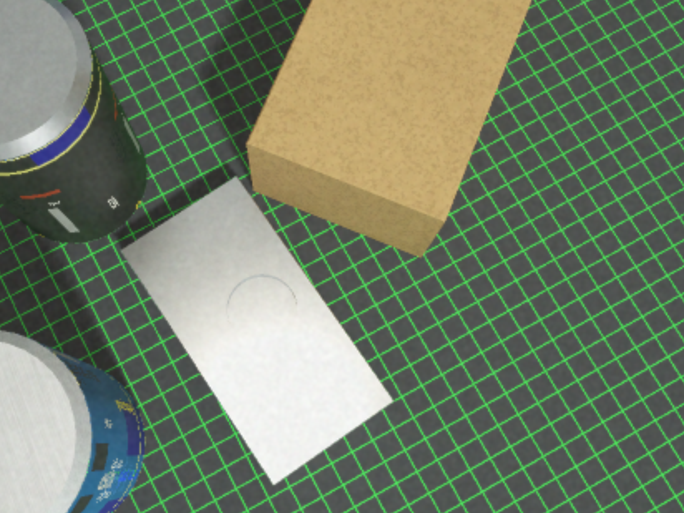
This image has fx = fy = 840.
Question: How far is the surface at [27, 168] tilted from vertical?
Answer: 0°

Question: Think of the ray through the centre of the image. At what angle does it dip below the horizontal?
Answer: 76°

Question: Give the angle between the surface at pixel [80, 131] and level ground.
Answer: 90°

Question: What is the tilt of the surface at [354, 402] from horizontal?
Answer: 0°

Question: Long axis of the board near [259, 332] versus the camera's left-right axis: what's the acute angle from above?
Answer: 55°

